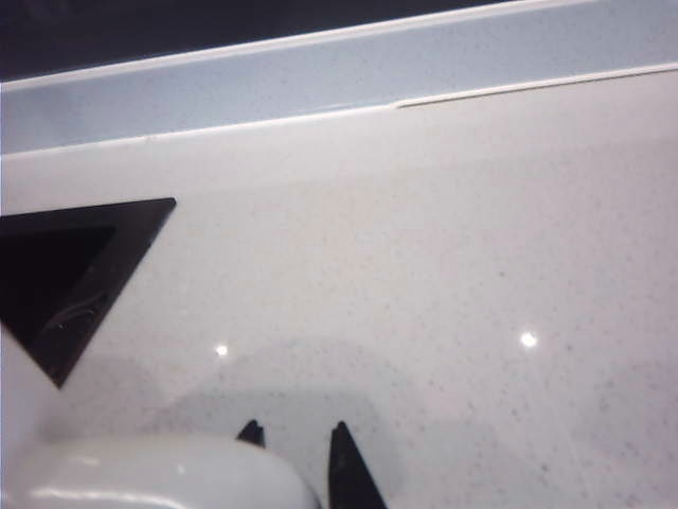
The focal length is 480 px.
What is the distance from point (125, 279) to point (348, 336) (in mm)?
121

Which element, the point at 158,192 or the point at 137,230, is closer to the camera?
the point at 137,230

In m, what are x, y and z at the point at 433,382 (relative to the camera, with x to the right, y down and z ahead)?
(0.029, 0.043, 0.160)

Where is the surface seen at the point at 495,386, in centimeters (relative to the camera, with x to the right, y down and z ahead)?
(4.8, 4.3, 15.5)

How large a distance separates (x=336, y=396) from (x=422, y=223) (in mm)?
104

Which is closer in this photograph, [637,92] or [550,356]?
[550,356]

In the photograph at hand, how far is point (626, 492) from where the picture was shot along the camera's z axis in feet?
0.41

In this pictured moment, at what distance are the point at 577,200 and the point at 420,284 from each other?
0.09m

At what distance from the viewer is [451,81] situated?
33.7 cm

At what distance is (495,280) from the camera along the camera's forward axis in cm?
19.4

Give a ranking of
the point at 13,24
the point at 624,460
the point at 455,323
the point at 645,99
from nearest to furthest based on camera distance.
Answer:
the point at 624,460
the point at 455,323
the point at 645,99
the point at 13,24

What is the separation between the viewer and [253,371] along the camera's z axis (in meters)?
0.18

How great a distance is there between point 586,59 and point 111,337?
0.33 m

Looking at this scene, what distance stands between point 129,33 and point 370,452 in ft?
1.14

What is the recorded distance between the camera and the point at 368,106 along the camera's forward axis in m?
0.35

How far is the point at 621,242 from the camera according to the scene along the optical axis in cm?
20.0

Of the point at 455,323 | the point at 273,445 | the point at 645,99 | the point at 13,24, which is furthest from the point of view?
the point at 13,24

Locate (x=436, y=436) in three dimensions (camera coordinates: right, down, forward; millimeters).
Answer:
(28, 55, 145)

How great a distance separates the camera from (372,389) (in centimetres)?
16.2

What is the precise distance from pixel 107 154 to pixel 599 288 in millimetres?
346

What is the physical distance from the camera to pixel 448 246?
0.22 m

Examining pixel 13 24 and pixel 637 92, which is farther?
pixel 13 24

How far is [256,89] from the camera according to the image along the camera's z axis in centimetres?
34.9
